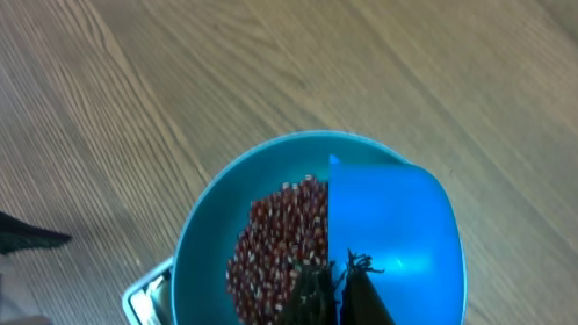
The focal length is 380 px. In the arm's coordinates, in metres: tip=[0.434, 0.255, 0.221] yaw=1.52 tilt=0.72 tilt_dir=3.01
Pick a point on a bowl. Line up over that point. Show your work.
Bowl: pixel (291, 157)
Going straight down, the gripper lands at: (326, 267)
Error right in the image ≈ -0.026 m
Error up in the image ≈ 0.072 m
Image right, in the arm's axes = (cos(yaw), sin(yaw)) = (cos(1.52), sin(1.52)) = (0.051, 0.999)
Image up, in the arm's axes = (-sin(yaw), cos(yaw)) = (-0.999, 0.051)
Move = error right × image right + error up × image up = -0.026 × (0.051, 0.999) + 0.072 × (-0.999, 0.051) = (-0.073, -0.022) m
Target = tip + move = (0.434, 0.255) + (-0.073, -0.022) = (0.361, 0.233) m
Distance to move = √((-0.073)² + (-0.022)²) = 0.076 m
Lined up already (within 0.02 m)? 0.076 ≥ 0.02, so no
